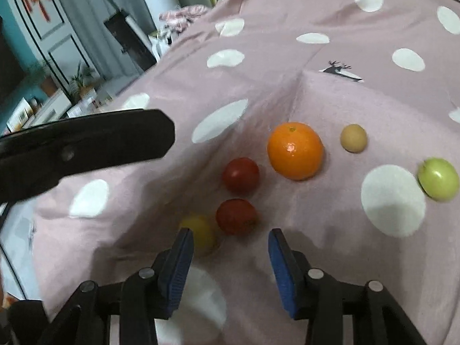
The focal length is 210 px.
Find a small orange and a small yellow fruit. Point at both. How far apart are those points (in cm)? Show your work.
Small orange: pixel (294, 146), depth ≈ 14.5 cm
Small yellow fruit: pixel (198, 223), depth ≈ 14.7 cm
Gap across the image ≈ 9.0 cm
Depth gap = 14.7 − 14.5 = 0.2 cm
Total distance = √(gap across the image² + depth gap²) = √(9.0² + 0.2²) = 9.0 cm
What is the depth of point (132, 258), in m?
0.136
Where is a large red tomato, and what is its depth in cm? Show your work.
Pixel: (241, 173)
Edges: (224, 184), (258, 167)
Size in the image = √((258 − 224)² + (184 − 167)²) = 38 px
Real size ≈ 3.0 cm
Depth = focal length × real size ÷ size in the image = 210 × 3.0 ÷ 38 = 16.6 cm
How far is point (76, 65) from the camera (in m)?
1.483
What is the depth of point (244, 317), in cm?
11.8
